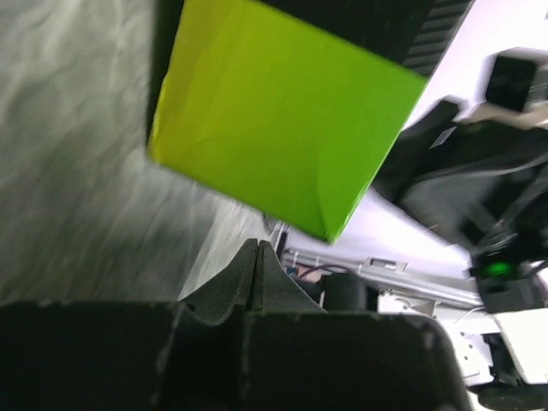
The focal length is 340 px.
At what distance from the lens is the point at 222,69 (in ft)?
0.245

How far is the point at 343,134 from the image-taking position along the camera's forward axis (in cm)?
7.6

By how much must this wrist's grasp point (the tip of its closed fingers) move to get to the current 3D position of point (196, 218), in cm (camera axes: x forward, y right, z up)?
(-1.4, -2.5, 1.3)

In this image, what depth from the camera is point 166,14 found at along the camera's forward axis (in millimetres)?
82

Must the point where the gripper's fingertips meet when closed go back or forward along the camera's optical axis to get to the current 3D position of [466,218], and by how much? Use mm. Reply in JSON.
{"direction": "forward", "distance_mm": 66}

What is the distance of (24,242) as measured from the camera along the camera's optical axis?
5.5 centimetres

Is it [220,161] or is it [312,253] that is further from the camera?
[312,253]

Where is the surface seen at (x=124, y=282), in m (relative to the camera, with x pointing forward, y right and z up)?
(0.090, -0.040, -0.020)

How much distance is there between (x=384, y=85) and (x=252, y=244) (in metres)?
0.083

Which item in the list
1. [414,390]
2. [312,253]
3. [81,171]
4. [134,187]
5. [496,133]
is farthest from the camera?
[312,253]

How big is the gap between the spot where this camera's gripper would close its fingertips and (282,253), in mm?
387

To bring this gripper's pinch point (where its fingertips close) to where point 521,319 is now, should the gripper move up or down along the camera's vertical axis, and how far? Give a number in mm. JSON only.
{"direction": "down", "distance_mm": 100}

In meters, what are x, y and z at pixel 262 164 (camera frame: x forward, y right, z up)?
(0.080, -0.002, 0.010)

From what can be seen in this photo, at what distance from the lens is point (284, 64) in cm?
7.3

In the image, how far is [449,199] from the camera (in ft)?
0.660

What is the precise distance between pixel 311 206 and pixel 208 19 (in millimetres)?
48

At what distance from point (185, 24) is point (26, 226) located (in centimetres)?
5.2

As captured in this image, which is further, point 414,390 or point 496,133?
point 496,133

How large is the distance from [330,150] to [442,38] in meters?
0.032

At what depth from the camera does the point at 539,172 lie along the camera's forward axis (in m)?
0.214

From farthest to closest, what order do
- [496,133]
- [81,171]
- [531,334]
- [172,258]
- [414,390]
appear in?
[531,334], [496,133], [172,258], [81,171], [414,390]

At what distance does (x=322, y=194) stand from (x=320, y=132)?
0.015 metres

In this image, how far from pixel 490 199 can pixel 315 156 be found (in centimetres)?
19.3

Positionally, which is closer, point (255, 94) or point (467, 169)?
point (255, 94)

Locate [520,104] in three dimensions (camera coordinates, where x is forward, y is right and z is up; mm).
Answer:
(264, 197, 82)

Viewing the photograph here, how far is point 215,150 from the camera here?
8.1 cm

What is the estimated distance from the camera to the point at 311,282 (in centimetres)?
49.6
